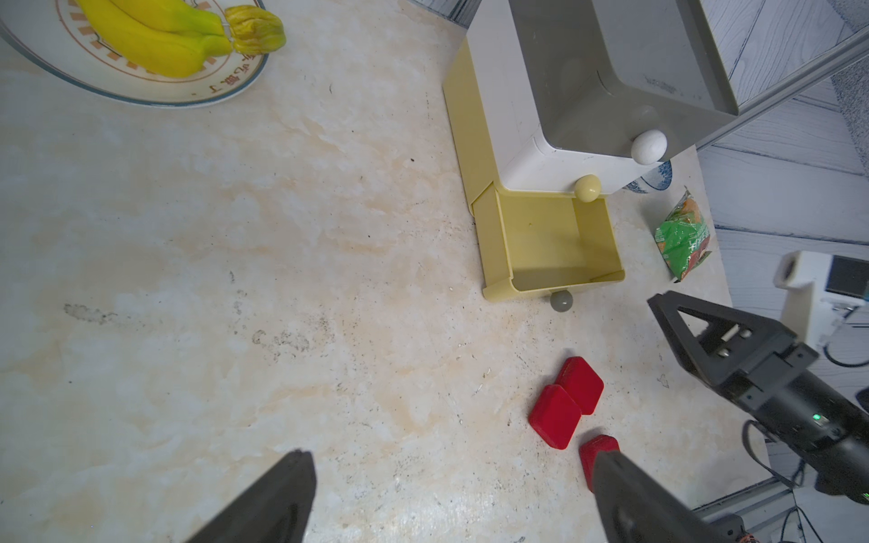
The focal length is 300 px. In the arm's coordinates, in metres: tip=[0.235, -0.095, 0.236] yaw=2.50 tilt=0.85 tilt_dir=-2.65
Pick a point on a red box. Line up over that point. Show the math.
Red box: at (556, 413)
Going straight down, the gripper lands at: (341, 405)
Offset right in the image: about 0.246 m
Offset up in the image: about -0.017 m
Image right, in the arm's axes = (cos(yaw), sin(yaw)) = (cos(2.50), sin(2.50)) = (-0.801, 0.598)
Image up, in the arm's axes = (-sin(yaw), cos(yaw)) = (-0.598, -0.801)
Move = offset right * image right + offset up * image up = 0.246 * (-0.801, 0.598) + (-0.017) * (-0.598, -0.801) = (-0.187, 0.161) m
New position = tip + move = (0.235, -0.095) + (-0.187, 0.161) = (0.048, 0.066) m
Distance to move = sqrt((-0.187)^2 + 0.161^2) = 0.247 m
Lined up before the move (within 0.02 m)? 0.247 >= 0.02, so no
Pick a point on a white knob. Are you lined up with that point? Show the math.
White knob: at (650, 144)
Going straight down, the gripper lands at: (341, 405)
Offset right in the image: about 0.230 m
Offset up in the image: about 0.215 m
Image right, in the arm's axes = (cos(yaw), sin(yaw)) = (cos(2.50), sin(2.50)) = (-0.801, 0.598)
Image up, in the arm's axes = (-sin(yaw), cos(yaw)) = (-0.598, -0.801)
Move = offset right * image right + offset up * image up = 0.230 * (-0.801, 0.598) + 0.215 * (-0.598, -0.801) = (-0.313, -0.035) m
New position = tip + move = (0.235, -0.095) + (-0.313, -0.035) = (-0.078, -0.130) m
Distance to move = sqrt((-0.313)^2 + (-0.035)^2) = 0.315 m
Lined up (within 0.02 m)? 0.315 >= 0.02, so no
